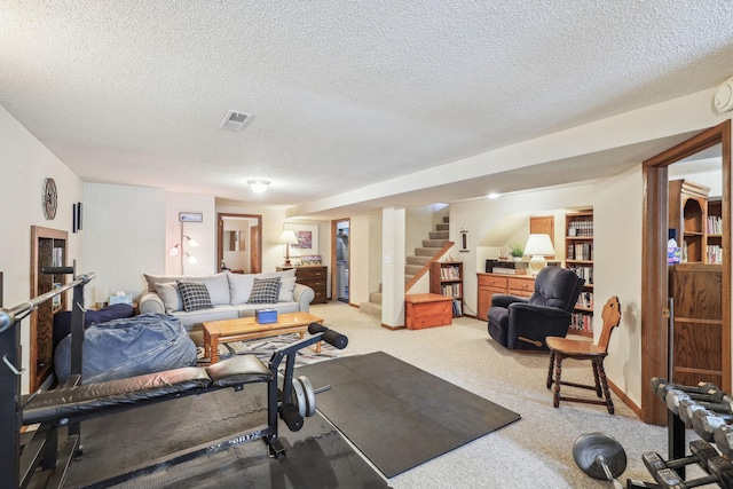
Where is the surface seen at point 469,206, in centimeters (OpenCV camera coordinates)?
(187, -69, 638)

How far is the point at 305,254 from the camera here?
27.5 feet

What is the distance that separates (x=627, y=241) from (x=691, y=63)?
1.65m

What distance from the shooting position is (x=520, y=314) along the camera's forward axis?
13.5 feet

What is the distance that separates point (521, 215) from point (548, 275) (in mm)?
1717

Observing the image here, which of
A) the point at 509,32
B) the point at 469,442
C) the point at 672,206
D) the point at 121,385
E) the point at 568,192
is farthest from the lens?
the point at 568,192

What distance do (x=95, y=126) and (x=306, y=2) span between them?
2207mm

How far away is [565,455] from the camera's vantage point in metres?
2.16

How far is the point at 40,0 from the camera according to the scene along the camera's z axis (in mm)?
1232

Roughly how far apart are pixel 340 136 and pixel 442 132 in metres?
0.79

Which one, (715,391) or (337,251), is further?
(337,251)

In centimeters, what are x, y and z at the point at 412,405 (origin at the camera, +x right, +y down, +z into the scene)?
(37, 130, 281)

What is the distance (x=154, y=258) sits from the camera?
5.34m

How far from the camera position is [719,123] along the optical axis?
6.09 ft

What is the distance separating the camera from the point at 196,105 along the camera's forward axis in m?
2.16

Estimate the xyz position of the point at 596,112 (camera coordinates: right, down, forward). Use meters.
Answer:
(1.47, -0.84, 2.24)

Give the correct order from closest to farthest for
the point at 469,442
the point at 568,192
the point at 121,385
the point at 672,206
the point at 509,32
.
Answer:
the point at 509,32 → the point at 121,385 → the point at 469,442 → the point at 672,206 → the point at 568,192

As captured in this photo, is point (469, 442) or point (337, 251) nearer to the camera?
point (469, 442)

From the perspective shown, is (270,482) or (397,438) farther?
(397,438)

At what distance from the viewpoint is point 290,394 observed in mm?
2285

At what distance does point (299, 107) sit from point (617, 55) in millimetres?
1659

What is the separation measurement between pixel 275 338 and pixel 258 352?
59 cm

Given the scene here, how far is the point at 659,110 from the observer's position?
82.6 inches
